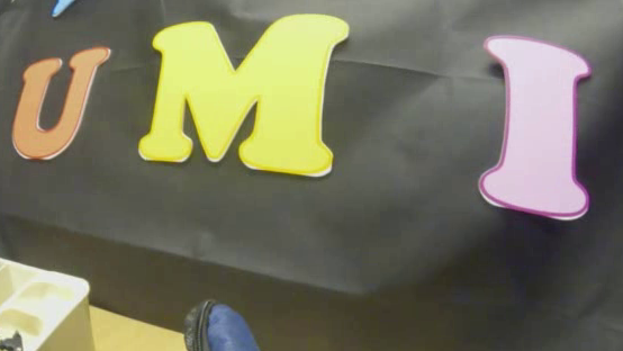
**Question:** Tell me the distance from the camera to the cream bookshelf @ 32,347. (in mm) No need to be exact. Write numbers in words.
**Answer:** Two hundred sixty-six millimetres.

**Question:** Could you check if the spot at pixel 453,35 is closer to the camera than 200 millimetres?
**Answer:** No.

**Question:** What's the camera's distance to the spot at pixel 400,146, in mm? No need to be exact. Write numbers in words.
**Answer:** Five hundred eighteen millimetres.

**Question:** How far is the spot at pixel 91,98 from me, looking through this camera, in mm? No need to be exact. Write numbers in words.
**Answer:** Six hundred forty-eight millimetres.

